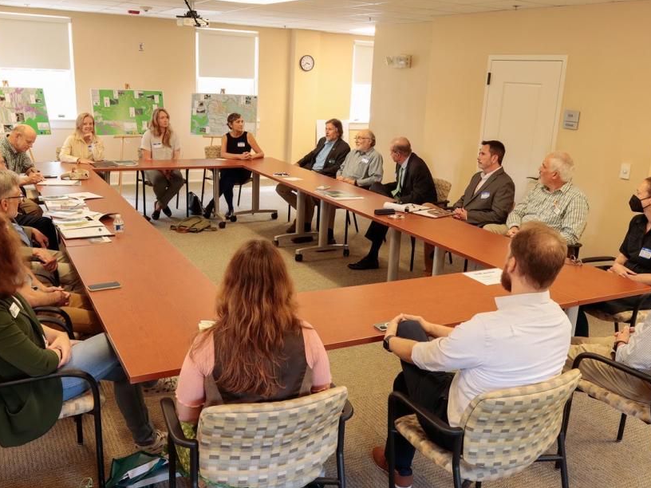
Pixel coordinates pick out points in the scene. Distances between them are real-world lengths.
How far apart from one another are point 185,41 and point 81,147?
10.7ft

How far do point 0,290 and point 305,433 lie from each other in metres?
1.16

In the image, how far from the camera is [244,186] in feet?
31.5

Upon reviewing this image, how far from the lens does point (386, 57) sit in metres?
8.41

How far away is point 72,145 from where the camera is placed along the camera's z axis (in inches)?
260

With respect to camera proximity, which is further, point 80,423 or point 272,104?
point 272,104

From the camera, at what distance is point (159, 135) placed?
7248 millimetres

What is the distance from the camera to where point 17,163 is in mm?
5399

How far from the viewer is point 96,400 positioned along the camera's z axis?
2.26 metres

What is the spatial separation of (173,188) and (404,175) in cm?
290

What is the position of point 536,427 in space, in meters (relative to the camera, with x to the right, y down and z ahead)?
(0.69, 0.60, 1.97)

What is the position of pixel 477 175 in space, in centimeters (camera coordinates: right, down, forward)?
(130, -58, 516)

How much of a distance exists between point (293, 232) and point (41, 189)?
8.65 feet

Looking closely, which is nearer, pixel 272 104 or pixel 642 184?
pixel 642 184

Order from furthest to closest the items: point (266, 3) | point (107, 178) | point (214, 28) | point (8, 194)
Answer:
point (214, 28), point (107, 178), point (266, 3), point (8, 194)

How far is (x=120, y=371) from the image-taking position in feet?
8.26

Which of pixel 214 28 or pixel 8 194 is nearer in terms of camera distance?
pixel 8 194

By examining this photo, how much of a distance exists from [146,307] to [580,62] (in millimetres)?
4604

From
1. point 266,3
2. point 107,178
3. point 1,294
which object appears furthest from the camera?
point 107,178

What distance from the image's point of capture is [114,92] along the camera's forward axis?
856 cm

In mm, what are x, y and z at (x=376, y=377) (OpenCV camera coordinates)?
(296, 782, 3532)

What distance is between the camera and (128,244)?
3585 millimetres

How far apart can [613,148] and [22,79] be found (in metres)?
7.51
